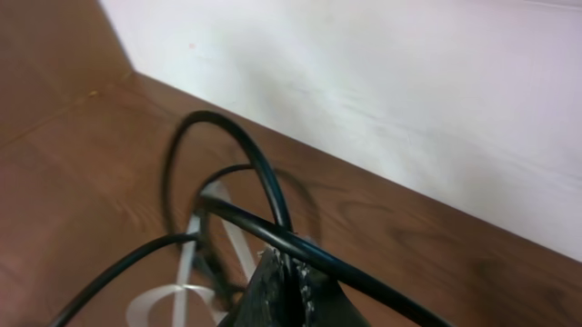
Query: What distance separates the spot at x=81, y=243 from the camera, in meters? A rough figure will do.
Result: About 0.55 meters.
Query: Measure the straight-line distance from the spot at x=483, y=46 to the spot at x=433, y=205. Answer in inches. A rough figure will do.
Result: About 12 inches.
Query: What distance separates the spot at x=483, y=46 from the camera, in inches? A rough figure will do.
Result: About 14 inches.
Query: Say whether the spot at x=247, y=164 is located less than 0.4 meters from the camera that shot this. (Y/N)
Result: N.
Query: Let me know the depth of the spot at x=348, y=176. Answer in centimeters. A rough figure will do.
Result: About 61 centimeters.
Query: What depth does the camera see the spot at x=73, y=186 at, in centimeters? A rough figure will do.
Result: About 65 centimeters.
